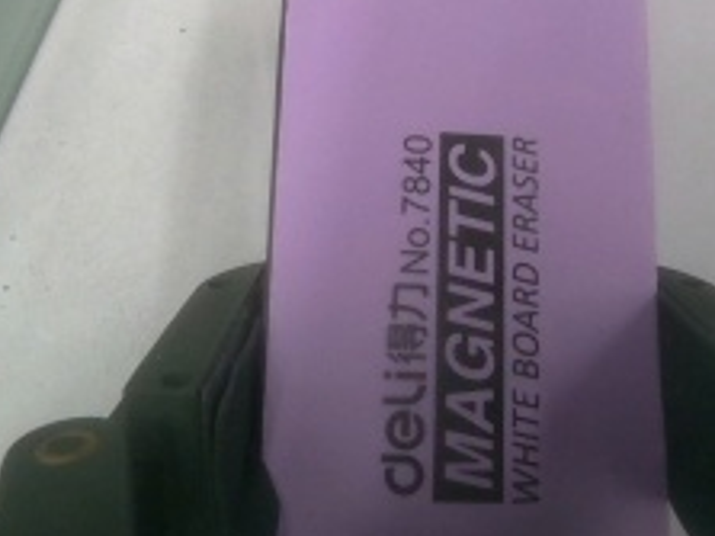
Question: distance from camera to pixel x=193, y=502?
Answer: ~0.067m.

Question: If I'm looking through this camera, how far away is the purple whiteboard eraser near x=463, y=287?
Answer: ~0.076m.

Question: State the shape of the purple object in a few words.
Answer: Rectangular block

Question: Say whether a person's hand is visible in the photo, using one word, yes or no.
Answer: No

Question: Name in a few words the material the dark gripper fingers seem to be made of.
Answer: Dark plastic

